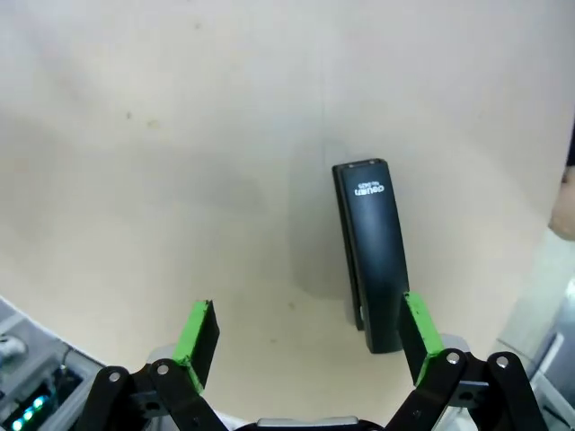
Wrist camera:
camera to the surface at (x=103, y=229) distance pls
23 cm.
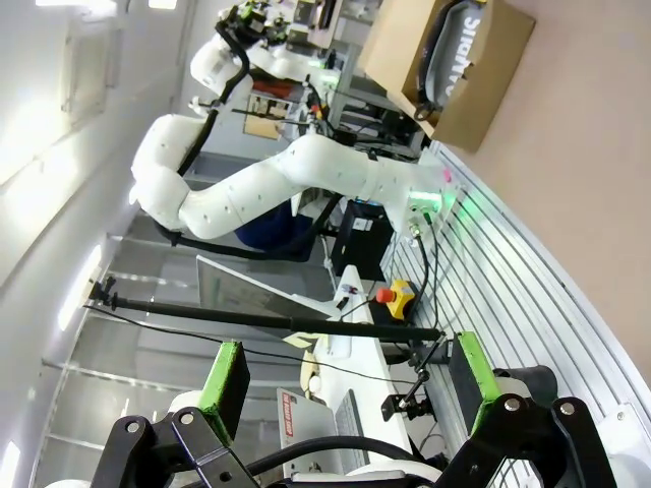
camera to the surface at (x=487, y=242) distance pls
71 cm.
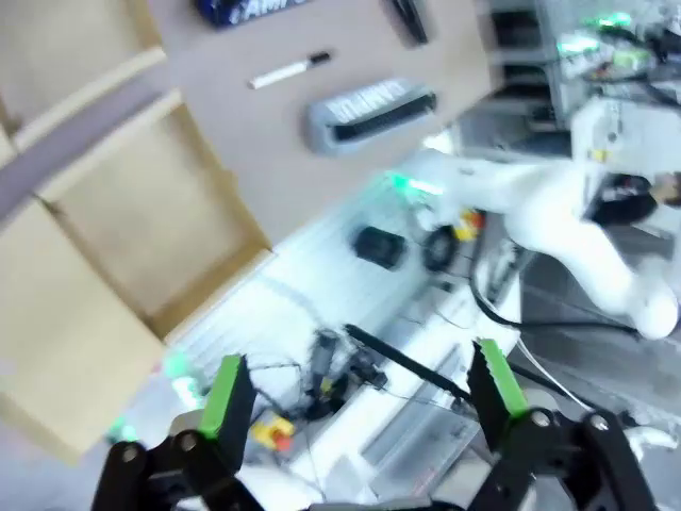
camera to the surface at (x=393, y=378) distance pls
100 cm.
